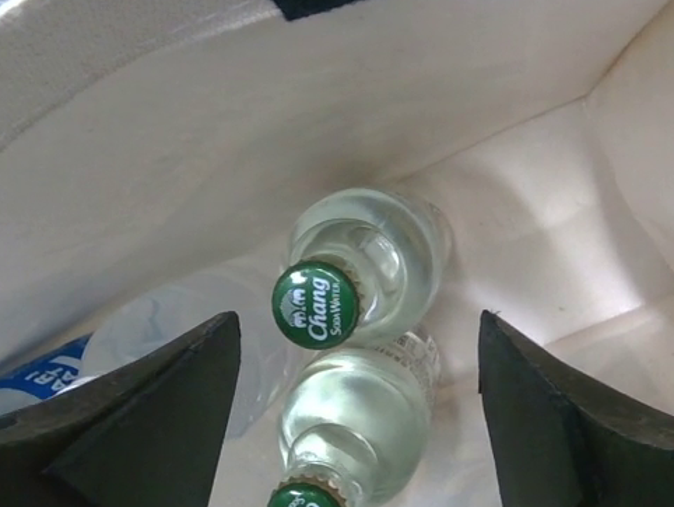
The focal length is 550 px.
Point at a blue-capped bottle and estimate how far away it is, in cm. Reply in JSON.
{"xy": [49, 374], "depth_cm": 20.5}
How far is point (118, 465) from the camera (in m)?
0.08
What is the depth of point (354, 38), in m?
0.11
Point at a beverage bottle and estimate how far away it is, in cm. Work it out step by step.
Location: (354, 426)
Endpoints: (281, 432), (420, 456)
Size in the image = sqrt((420 - 281)^2 + (456 - 432)^2) = 141 px
Real size ≈ 5.8 cm
Distance = focal length * real size / size in the image = 550 * 5.8 / 141 = 22.6 cm
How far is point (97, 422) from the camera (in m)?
0.08
